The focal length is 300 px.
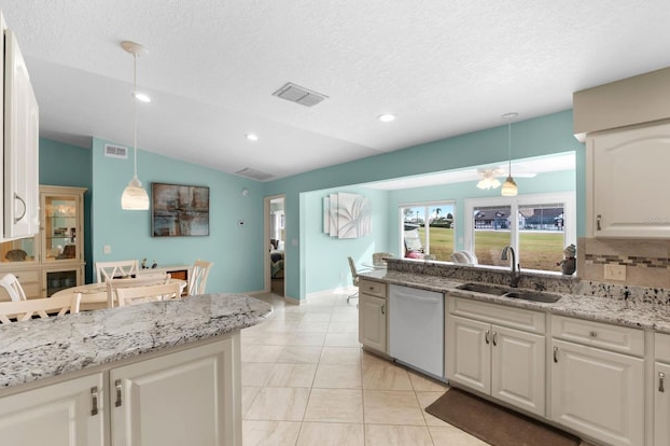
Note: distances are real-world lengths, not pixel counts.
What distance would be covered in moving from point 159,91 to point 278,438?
3.08 m

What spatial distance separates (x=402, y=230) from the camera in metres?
7.66

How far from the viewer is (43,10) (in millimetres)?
1753

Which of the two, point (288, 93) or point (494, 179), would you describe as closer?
point (288, 93)

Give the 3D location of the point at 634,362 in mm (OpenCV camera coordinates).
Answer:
(1755, 817, 1732)

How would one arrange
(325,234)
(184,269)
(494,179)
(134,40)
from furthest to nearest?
(325,234)
(184,269)
(494,179)
(134,40)

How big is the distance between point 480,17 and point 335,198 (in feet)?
15.5

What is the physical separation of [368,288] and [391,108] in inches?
73.7

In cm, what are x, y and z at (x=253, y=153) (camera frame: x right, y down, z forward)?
(-123, -105, 452)

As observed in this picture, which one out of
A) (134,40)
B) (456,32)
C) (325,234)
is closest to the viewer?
(456,32)

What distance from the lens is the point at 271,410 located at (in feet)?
7.71

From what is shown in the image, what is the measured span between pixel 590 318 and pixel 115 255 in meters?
5.79

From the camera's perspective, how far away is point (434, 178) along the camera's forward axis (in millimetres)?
6120

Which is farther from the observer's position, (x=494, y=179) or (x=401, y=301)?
(x=494, y=179)

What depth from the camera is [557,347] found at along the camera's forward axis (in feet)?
6.58

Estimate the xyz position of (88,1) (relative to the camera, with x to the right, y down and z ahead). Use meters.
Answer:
(-1.36, -1.22, 1.65)

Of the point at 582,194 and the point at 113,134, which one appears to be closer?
the point at 582,194

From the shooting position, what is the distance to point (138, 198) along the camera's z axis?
2690 millimetres

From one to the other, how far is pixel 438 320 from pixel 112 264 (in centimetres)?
418

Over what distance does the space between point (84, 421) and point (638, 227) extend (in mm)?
3027

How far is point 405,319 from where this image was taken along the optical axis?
9.54 feet

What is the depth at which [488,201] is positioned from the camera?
246 inches

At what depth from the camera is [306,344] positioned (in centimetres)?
366
